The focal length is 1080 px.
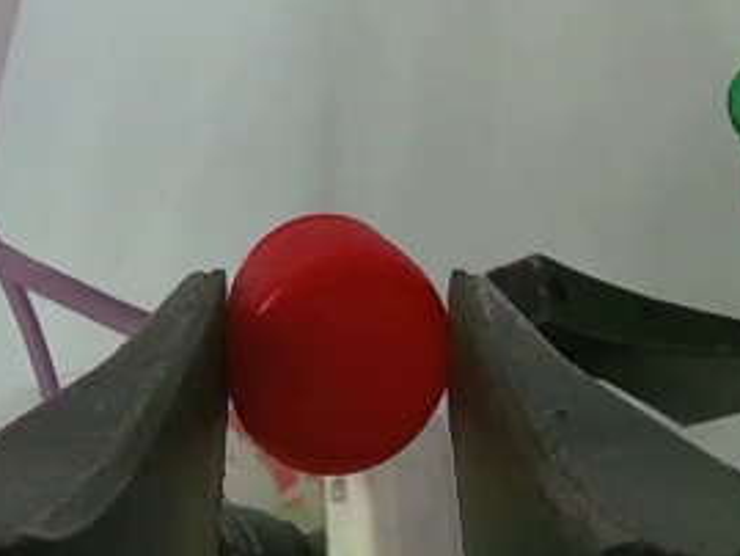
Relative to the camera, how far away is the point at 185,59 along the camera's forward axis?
771 millimetres

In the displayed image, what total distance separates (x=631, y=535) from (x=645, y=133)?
1.474 feet

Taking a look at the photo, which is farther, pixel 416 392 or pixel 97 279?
pixel 97 279

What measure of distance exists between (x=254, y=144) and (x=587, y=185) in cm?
25.8

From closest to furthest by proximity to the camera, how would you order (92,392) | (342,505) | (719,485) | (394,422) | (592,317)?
(719,485)
(92,392)
(394,422)
(342,505)
(592,317)

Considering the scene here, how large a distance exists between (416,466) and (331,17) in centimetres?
48.8

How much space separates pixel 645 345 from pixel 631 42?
9.98 inches

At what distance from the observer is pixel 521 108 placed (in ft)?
1.795

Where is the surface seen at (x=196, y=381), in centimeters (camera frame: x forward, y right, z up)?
(11.5, -1.8, -1.1)

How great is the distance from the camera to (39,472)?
83 mm

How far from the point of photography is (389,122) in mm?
611

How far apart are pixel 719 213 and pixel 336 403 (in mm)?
358

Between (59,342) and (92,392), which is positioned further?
(59,342)

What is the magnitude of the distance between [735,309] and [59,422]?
39.4 cm

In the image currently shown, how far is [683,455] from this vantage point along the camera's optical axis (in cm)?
8.8

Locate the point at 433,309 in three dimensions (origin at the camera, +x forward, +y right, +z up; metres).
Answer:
(0.141, 0.008, -0.004)

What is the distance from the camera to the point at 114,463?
0.085m

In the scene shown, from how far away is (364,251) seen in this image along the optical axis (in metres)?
0.138

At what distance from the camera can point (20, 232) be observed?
2.849 ft

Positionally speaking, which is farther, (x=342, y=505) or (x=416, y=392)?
(x=342, y=505)

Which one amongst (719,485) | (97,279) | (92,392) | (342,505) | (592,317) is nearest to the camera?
(719,485)

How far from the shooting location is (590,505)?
7.5cm

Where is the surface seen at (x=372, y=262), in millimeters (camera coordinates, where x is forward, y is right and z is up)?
(137, 0, 2)
